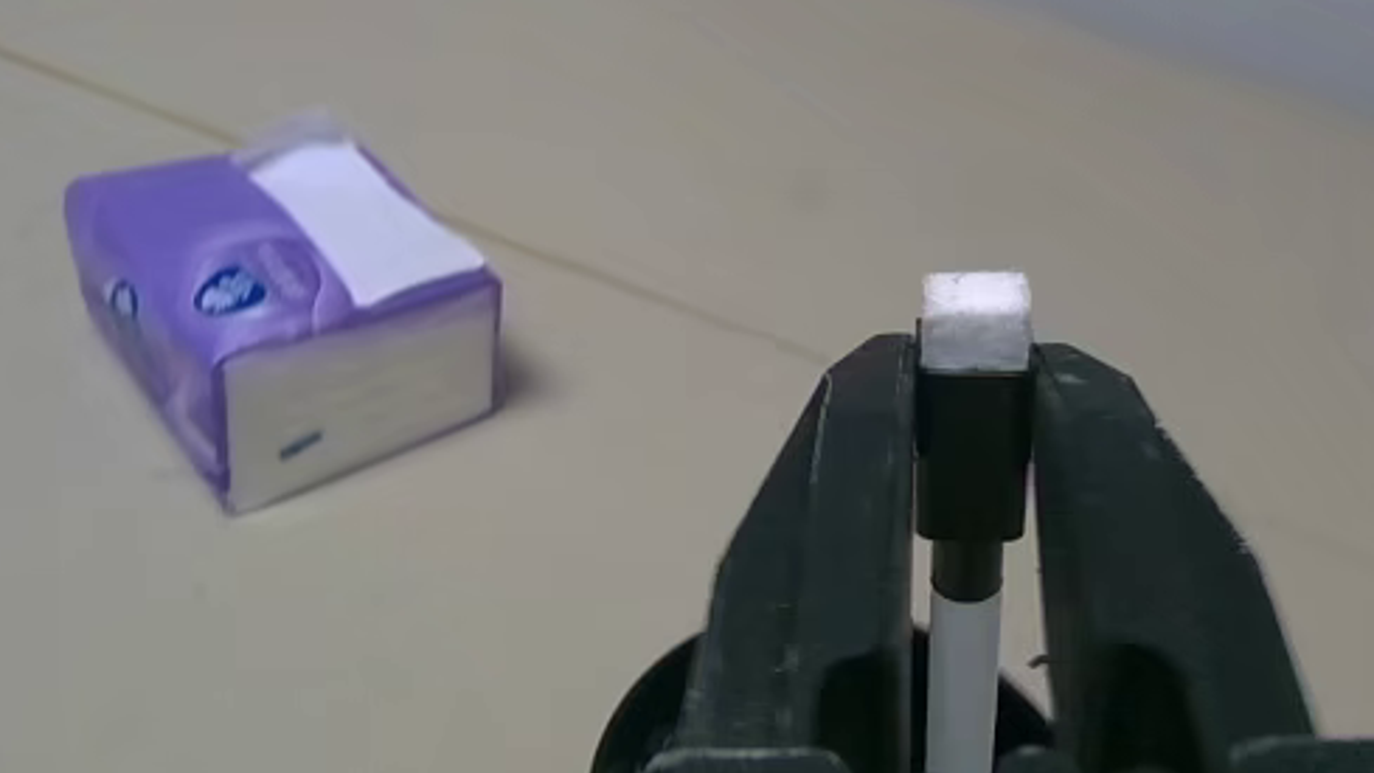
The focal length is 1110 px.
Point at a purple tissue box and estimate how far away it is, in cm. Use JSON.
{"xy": [288, 304], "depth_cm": 33.3}
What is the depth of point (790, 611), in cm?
8.4
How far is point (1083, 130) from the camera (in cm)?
78.7
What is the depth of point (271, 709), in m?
0.291
